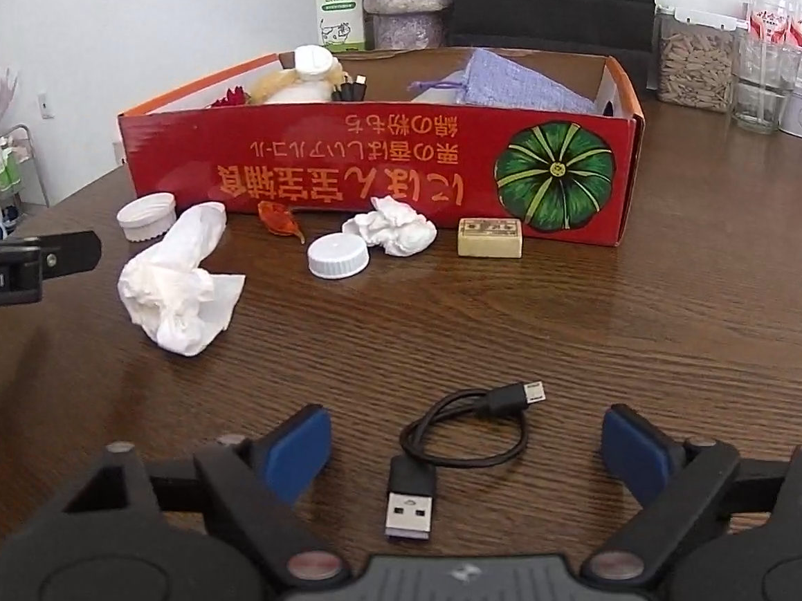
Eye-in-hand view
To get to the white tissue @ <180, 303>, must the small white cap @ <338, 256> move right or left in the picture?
Left.

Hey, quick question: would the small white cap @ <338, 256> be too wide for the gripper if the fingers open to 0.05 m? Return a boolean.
False

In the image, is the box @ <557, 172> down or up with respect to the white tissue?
Up.

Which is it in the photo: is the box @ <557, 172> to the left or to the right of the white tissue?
Right.

